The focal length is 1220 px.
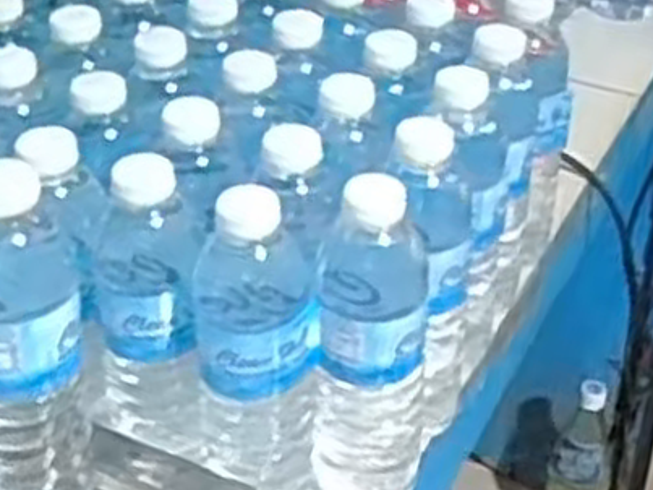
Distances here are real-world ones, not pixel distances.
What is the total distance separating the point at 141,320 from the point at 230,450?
0.106 m

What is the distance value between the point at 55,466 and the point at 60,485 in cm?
1.0

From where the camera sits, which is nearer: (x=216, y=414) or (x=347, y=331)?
(x=347, y=331)

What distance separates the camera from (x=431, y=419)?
746 millimetres

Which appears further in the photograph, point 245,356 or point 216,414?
point 216,414

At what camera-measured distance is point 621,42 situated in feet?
3.948

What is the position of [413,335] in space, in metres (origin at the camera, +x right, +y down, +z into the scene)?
(0.045, 0.046, 0.637)

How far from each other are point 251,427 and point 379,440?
7.5 cm

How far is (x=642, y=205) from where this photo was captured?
143.3cm

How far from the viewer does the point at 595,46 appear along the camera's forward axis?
1.209 metres

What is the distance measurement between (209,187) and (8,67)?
13.9 centimetres

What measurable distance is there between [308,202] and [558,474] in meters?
1.070

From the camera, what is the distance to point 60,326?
57.0 cm

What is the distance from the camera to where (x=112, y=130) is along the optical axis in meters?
0.707

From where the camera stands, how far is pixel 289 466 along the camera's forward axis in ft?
2.323

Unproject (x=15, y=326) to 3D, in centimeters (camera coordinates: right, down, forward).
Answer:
(-14.1, 3.7, 56.1)

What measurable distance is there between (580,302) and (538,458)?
0.329 m

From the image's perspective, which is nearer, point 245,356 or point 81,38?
point 245,356

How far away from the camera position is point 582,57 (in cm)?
122.0

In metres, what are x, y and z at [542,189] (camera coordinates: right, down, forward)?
(0.151, -0.039, 0.852)

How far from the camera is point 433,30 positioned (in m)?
0.778
